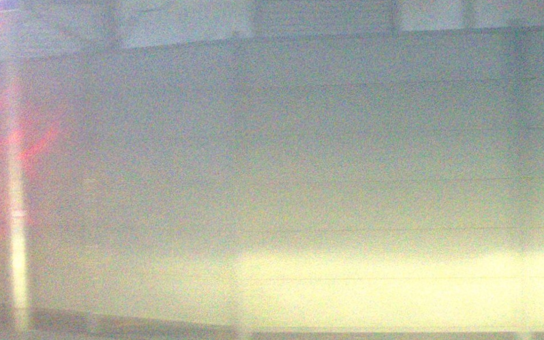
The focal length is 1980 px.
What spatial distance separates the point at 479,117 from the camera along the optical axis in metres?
12.0

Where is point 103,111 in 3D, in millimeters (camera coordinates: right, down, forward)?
(-1166, -405, 13781)

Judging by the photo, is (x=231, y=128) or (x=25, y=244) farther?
(x=25, y=244)

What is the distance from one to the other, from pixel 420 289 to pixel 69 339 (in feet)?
9.94

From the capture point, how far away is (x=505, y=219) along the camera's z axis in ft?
39.5

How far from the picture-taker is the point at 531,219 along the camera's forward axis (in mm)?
11965

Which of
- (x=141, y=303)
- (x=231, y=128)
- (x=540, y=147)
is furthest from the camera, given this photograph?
(x=141, y=303)

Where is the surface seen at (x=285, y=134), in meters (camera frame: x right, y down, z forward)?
(0.09, -0.22, 12.38)

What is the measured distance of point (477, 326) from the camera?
12.1 m

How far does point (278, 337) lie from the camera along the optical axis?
12746 millimetres

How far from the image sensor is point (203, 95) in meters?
13.0

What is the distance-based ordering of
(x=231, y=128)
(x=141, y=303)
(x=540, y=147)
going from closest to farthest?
1. (x=540, y=147)
2. (x=231, y=128)
3. (x=141, y=303)

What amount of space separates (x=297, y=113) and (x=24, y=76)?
2552 millimetres

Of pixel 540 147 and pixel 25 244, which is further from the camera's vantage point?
pixel 25 244

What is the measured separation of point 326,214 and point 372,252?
0.37m

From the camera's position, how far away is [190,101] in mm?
13117

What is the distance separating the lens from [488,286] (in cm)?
1206

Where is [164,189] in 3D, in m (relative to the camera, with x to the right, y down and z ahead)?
(-0.73, 0.13, 13.39)

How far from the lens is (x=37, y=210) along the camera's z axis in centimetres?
1420

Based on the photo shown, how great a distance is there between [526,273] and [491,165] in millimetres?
690

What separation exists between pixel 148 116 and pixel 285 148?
57.1 inches

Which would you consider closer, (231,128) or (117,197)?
(231,128)

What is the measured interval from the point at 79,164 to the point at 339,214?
104 inches
